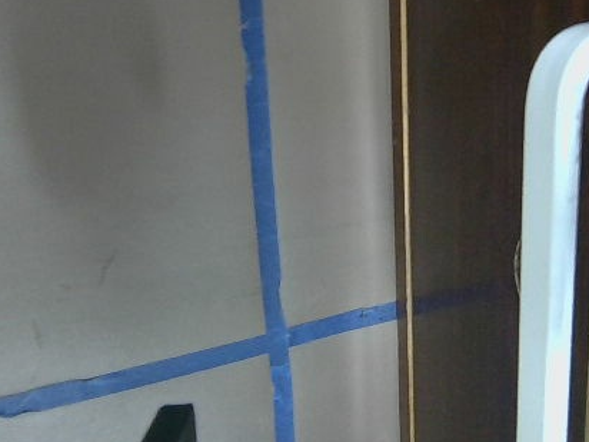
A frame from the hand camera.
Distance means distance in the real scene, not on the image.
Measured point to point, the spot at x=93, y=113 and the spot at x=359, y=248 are 0.14 meters apart.
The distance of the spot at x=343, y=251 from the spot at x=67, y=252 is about 0.12 meters.
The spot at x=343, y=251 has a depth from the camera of 0.32 meters.
